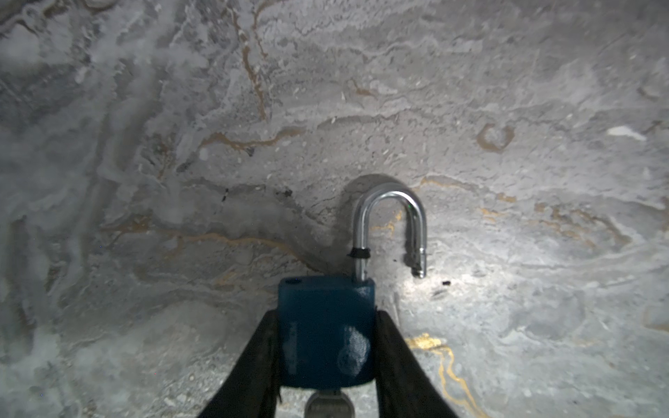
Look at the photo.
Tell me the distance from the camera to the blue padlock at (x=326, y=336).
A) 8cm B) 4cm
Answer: A
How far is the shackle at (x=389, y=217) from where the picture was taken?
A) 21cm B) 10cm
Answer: B
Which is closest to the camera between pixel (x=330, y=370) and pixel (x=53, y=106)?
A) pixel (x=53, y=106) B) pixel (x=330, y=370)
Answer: B
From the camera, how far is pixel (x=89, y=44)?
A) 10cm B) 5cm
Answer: A
